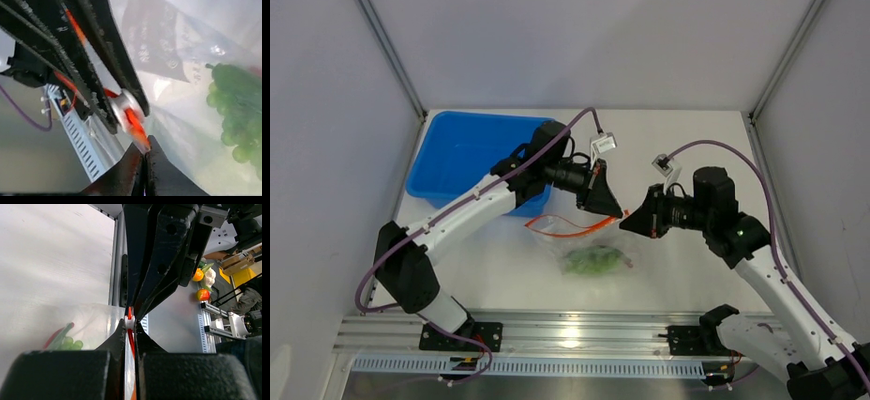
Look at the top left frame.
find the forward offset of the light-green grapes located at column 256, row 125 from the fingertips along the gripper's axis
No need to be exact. 13 cm
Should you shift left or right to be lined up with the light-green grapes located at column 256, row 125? Right
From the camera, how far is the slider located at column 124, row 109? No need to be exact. 14 cm
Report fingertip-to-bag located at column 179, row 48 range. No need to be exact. 34 cm
